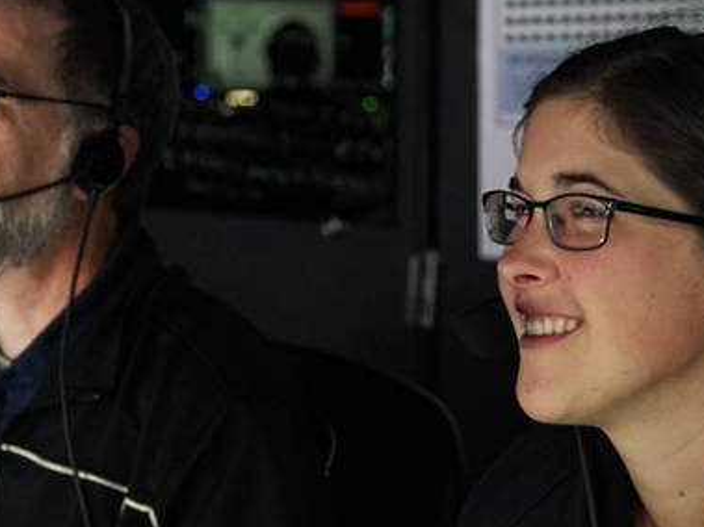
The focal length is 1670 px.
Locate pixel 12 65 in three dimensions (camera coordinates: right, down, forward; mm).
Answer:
(-393, -230, 1924)

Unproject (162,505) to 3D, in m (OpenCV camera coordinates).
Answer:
(-0.18, 0.23, 1.59)

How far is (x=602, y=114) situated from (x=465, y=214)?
141 centimetres

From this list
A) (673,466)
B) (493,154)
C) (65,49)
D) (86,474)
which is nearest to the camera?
(673,466)

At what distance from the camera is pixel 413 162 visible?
2.88 metres

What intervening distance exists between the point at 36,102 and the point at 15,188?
0.34 feet

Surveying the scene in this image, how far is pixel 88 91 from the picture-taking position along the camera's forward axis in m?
1.97

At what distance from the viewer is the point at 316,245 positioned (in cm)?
299

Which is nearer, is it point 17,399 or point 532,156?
point 532,156

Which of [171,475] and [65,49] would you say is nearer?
[171,475]

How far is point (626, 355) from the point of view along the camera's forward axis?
1366 mm

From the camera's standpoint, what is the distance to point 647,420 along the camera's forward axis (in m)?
1.38

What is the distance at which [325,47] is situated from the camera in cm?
301

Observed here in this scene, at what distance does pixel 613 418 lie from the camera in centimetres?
138

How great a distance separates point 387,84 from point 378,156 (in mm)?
126

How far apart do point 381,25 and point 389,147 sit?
0.70 feet

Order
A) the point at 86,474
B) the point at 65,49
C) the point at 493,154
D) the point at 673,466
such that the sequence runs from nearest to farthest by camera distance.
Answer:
the point at 673,466
the point at 86,474
the point at 65,49
the point at 493,154

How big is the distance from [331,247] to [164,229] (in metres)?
0.40

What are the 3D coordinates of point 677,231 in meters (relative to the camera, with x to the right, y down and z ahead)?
(0.26, -0.03, 1.39)

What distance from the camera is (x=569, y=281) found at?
139 centimetres

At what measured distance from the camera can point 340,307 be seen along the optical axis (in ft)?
9.72

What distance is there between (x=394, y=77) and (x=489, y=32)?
21 centimetres

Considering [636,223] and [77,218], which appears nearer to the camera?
[636,223]
